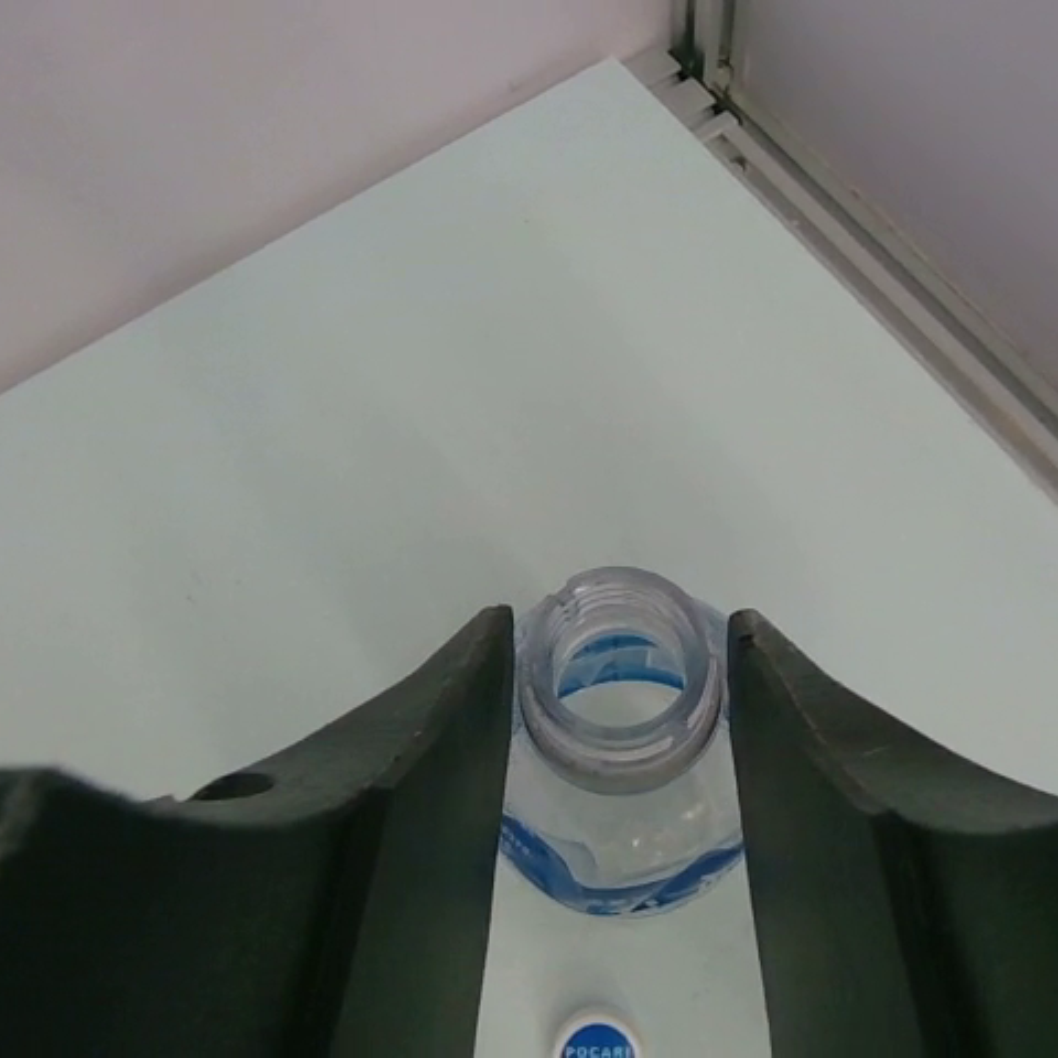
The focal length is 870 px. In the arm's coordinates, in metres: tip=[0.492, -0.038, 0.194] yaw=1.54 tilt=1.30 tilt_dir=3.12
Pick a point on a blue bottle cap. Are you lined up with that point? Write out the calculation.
Blue bottle cap: at (596, 1026)
Going straight down, the gripper lands at: (624, 650)
Error right in the picture ≈ -0.020 m
Error up in the picture ≈ -0.079 m
Picture right, in the arm's axes = (cos(yaw), sin(yaw)) = (cos(1.54), sin(1.54)) = (0.031, 1.000)
Picture up, in the arm's axes = (-sin(yaw), cos(yaw)) = (-1.000, 0.031)
Move = error right × picture right + error up × picture up = -0.020 × (0.031, 1.000) + (-0.079) × (-1.000, 0.031) = (0.078, -0.022) m
Goal = tip + move = (0.492, -0.038) + (0.078, -0.022) = (0.570, -0.060) m
Length of the move = √(0.078² + (-0.022)²) = 0.081 m
Lined up (within 0.02 m)? 0.081 ≥ 0.02, so no
